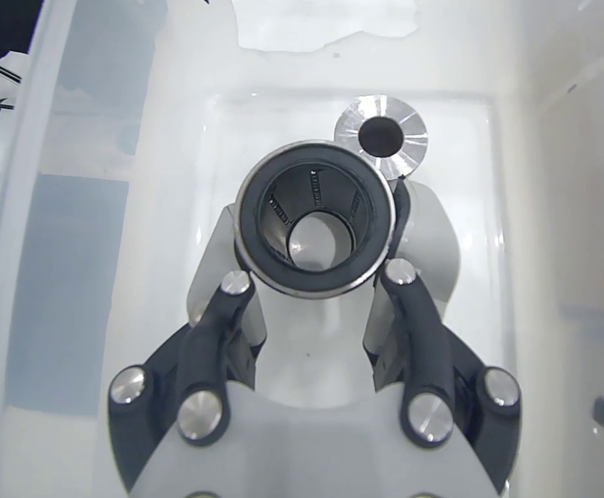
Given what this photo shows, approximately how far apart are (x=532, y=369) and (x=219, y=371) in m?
0.160

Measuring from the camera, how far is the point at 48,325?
0.095 m

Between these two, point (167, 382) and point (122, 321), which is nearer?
point (167, 382)

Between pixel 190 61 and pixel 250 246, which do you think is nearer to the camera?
pixel 250 246

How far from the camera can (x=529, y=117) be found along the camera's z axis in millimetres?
141

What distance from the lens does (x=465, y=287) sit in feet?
0.523

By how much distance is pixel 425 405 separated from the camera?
0.196 ft

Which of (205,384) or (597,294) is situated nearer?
(205,384)

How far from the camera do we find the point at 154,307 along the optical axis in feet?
0.577

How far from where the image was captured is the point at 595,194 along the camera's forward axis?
100 mm

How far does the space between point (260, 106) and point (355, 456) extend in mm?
172

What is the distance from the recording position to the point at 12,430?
8.3 centimetres

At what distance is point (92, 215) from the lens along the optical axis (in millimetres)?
112

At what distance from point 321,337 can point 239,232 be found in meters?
0.089

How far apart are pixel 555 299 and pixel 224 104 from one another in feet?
0.664

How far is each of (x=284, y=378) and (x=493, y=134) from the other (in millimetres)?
178

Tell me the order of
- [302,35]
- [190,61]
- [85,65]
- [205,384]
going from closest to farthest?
[205,384], [85,65], [302,35], [190,61]

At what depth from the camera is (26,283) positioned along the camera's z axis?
0.281ft

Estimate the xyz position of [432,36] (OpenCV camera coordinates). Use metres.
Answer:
(0.058, -0.096, 0.121)

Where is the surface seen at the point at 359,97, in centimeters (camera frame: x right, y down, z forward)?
(3.3, -9.0, 17.0)

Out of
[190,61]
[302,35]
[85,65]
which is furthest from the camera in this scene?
[190,61]

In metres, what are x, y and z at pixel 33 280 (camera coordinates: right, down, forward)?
(-0.073, 0.009, 0.088)

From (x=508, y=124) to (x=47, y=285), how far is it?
0.710 feet
